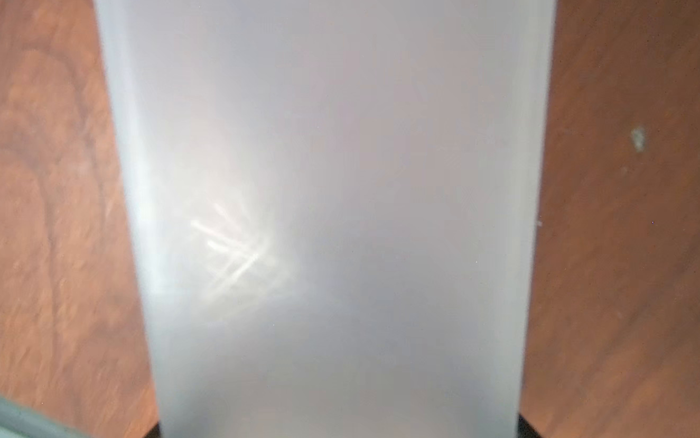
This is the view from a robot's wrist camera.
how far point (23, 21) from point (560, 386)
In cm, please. 18.0
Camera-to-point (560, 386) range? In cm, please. 11.8
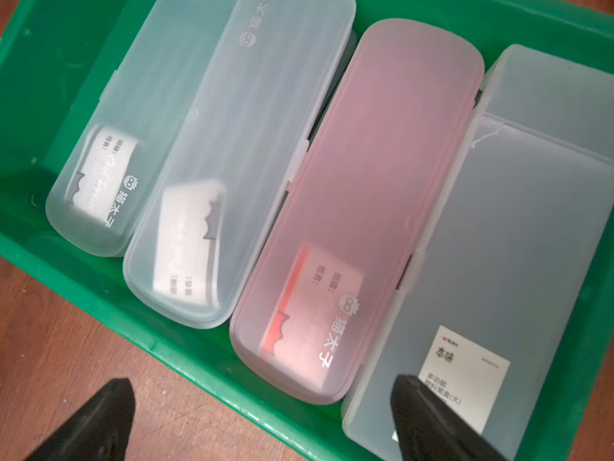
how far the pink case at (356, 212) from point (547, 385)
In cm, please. 11.5
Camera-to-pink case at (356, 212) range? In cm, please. 17.8
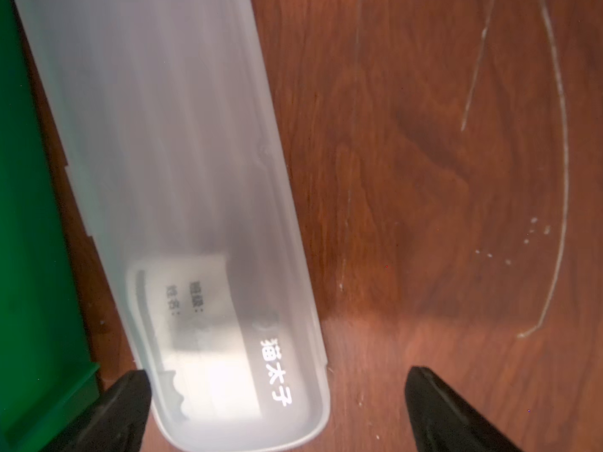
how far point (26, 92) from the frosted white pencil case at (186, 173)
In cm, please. 6.6
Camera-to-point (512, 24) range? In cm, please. 10.1
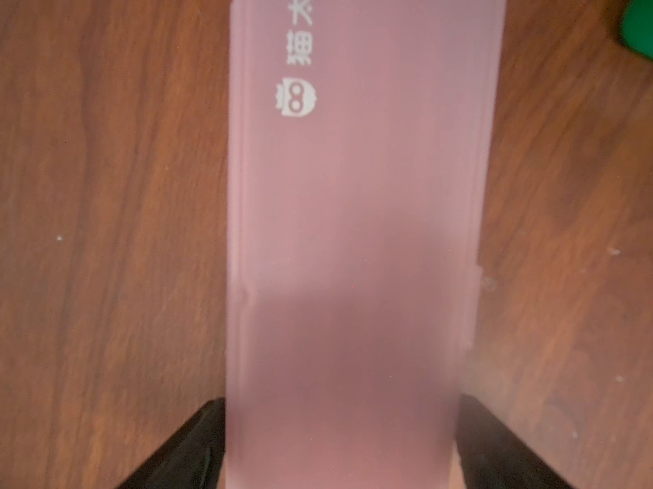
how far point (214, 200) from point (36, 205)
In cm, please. 6.4
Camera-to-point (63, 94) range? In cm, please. 10.0
